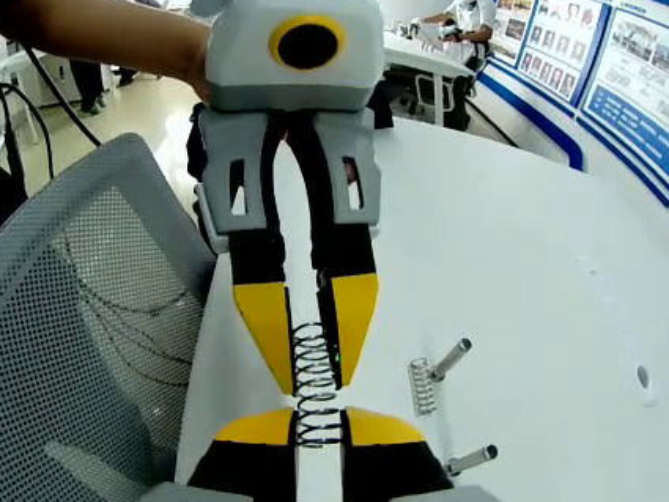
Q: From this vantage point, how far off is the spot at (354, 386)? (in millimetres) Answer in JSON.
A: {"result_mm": 266}
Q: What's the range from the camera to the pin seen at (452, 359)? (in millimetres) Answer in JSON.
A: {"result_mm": 256}
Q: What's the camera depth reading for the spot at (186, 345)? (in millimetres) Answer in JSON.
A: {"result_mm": 295}
